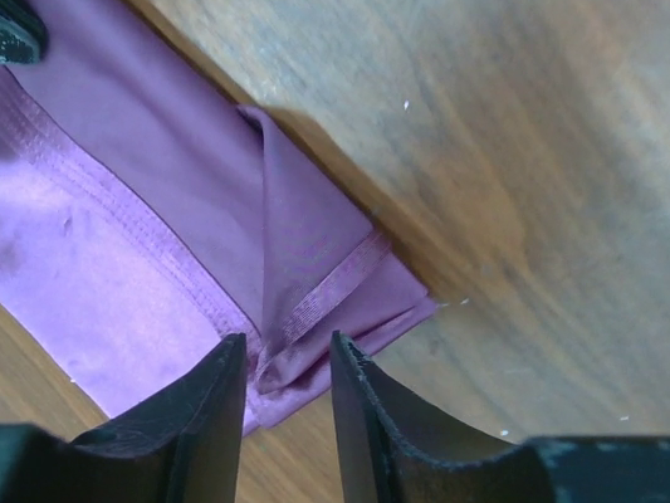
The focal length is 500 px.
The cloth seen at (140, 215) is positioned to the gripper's left.
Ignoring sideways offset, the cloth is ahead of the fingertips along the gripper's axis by 69 mm.
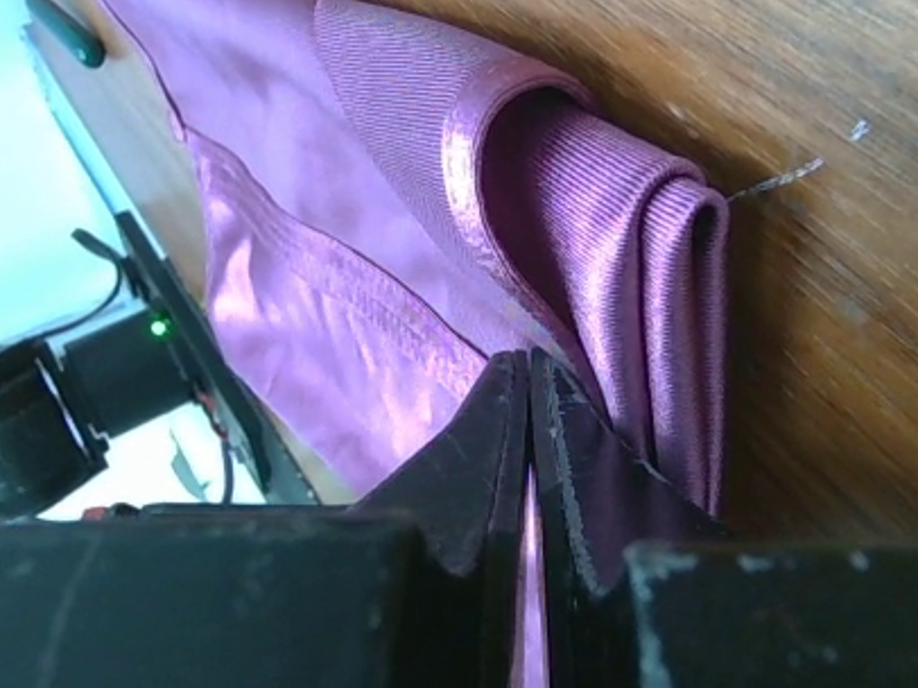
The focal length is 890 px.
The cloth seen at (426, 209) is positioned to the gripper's left.
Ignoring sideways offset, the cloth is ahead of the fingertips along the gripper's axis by 11 mm.
